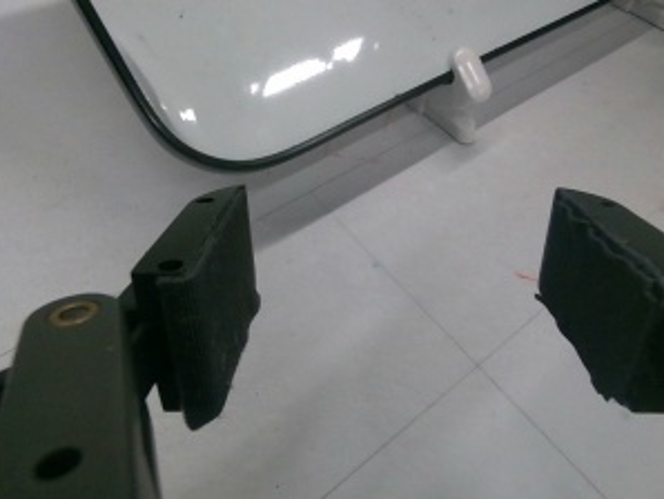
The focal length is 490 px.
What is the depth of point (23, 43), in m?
0.232
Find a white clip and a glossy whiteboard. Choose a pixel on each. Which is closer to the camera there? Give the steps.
White clip: pixel (446, 105), depth ≈ 20.5 cm
Glossy whiteboard: pixel (252, 74), depth ≈ 15.5 cm
Compare the depths: 15.5 < 20.5
Closer: glossy whiteboard
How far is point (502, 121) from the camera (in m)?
0.226
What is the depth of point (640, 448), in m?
0.144
